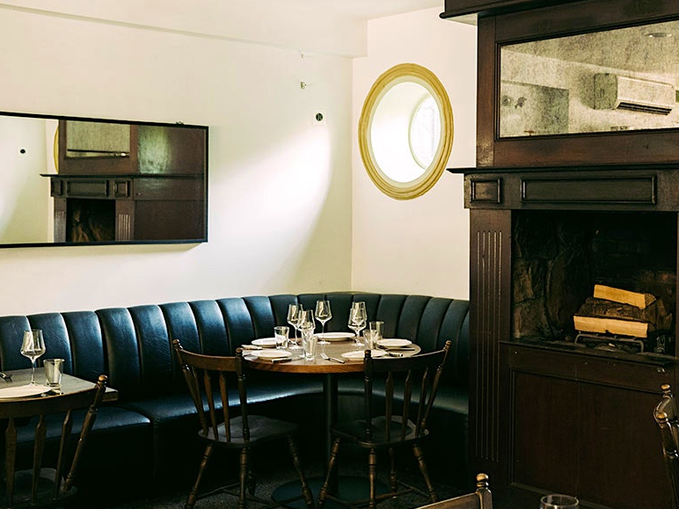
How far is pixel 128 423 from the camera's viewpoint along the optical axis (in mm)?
4629

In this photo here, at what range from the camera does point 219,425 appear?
4.65 meters

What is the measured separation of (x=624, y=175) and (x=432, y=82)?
7.14 ft

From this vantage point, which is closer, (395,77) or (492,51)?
(492,51)

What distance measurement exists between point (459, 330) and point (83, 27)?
2.65m

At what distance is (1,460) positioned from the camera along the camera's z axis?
4202 mm

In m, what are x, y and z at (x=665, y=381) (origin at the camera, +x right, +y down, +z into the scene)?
(1.35, 0.53, 3.76)

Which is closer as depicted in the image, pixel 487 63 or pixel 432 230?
pixel 487 63

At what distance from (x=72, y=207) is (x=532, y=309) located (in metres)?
2.54

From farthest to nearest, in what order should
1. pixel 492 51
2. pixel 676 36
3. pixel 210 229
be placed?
pixel 210 229, pixel 492 51, pixel 676 36

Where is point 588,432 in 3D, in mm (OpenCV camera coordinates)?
(1112, 799, 4073)

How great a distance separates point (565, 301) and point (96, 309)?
255cm

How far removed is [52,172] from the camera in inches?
204

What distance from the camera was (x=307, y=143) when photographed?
20.4 ft

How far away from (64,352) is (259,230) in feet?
5.08

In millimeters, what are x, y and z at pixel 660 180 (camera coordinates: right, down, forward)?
(1316, -305, 3722)

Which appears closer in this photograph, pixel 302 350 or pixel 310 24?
pixel 302 350

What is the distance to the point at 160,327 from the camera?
528 centimetres

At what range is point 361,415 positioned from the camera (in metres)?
5.18

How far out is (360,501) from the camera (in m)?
4.54

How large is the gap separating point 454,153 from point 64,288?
2350 mm

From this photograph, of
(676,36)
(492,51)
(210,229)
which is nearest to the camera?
(676,36)

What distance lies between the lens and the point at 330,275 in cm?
640
